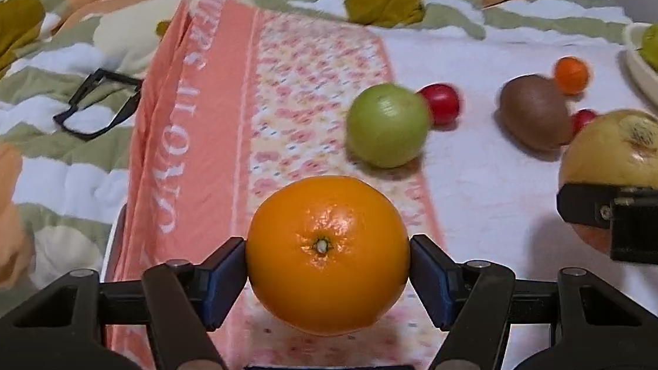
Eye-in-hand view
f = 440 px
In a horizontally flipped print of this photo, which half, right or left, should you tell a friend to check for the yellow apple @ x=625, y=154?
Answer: Left.
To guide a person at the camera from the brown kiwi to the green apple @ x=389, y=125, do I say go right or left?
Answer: Left.
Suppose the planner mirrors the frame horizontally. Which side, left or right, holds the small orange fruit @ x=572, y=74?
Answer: Left.
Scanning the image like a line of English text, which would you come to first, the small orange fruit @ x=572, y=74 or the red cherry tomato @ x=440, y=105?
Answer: The red cherry tomato.
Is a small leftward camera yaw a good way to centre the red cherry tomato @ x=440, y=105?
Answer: No.
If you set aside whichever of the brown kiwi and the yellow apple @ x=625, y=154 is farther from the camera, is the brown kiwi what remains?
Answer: No.
